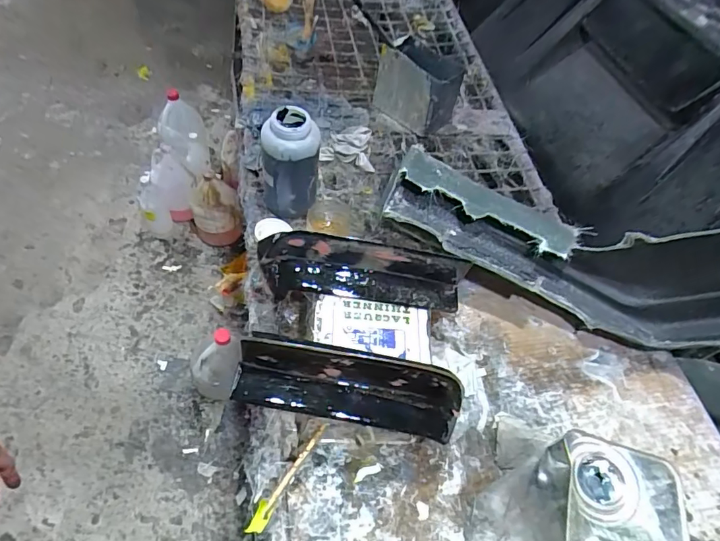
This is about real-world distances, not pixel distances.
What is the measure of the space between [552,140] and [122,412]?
5.284 feet

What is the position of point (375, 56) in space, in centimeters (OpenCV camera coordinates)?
(3.8, -53.1, 117.4)

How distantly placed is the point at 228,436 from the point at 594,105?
60.58 inches

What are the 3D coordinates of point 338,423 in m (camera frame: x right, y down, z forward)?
(-0.026, 0.189, 0.582)

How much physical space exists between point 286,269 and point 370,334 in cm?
14.1

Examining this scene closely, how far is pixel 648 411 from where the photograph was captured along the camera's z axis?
27.79 inches

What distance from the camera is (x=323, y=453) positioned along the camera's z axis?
0.610 m

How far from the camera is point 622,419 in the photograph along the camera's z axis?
0.693 meters

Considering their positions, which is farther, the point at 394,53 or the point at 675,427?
the point at 394,53

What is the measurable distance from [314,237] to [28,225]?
1.452 m

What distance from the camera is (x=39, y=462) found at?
118.7 centimetres

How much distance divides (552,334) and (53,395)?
4.216ft

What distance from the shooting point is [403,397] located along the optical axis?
55.3 centimetres

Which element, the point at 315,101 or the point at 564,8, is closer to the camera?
the point at 315,101

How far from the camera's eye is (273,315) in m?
0.710

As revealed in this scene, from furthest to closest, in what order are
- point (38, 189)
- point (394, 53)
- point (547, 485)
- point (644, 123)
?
point (38, 189) → point (644, 123) → point (394, 53) → point (547, 485)

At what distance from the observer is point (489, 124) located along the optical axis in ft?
3.568

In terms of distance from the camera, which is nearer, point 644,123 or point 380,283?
point 380,283

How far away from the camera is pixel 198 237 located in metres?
1.652

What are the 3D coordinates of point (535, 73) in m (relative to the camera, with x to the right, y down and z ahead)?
(0.670, -0.750, 1.802)

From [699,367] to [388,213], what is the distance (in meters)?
1.014

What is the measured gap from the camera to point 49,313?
1411mm

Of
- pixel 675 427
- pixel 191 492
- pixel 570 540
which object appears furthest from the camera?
pixel 191 492
